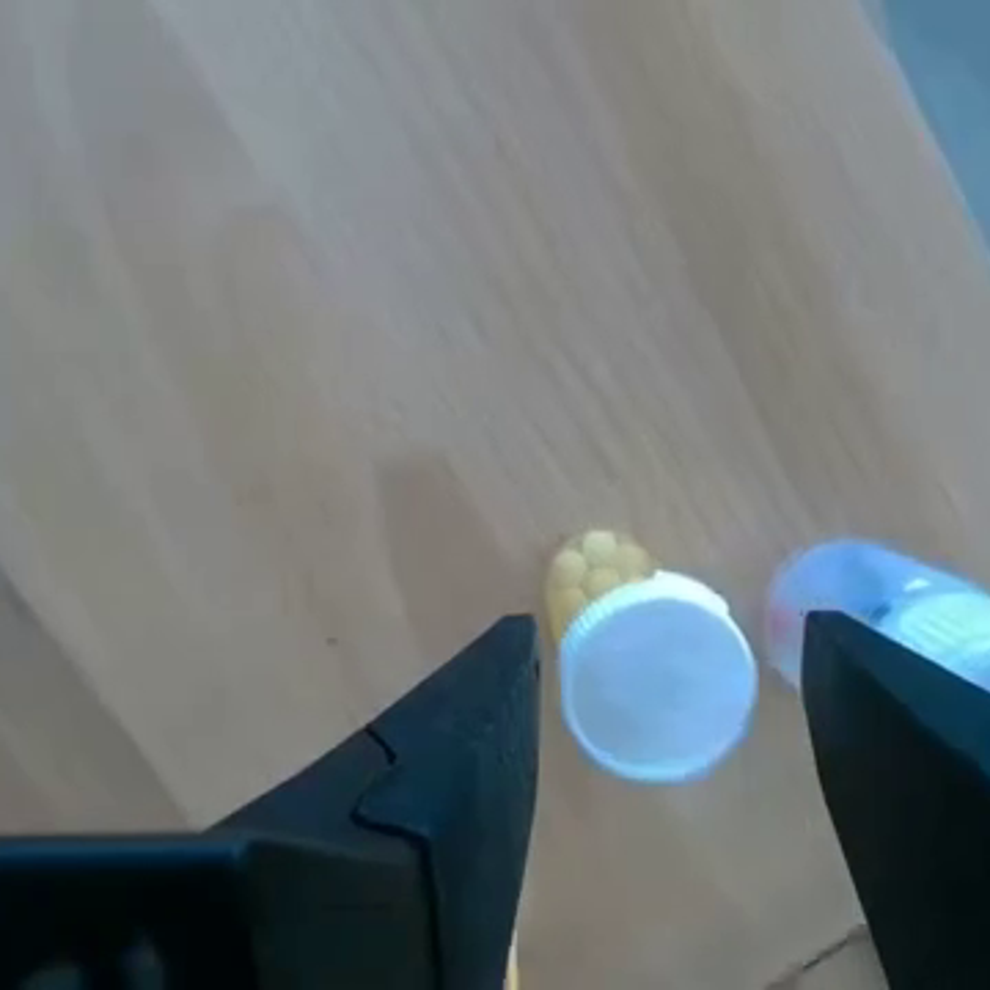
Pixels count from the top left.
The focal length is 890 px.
Prompt: Tell me the width of the white cap located at x=658, y=677 in the real world. Answer in m.
Response: 0.025 metres

